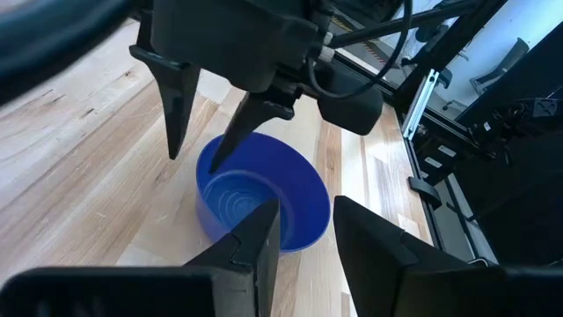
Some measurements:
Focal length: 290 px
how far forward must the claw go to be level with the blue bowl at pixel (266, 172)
183mm
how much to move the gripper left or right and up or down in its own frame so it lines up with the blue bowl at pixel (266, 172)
28mm to the left, then 59mm down
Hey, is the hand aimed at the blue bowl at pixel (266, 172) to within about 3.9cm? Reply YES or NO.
NO
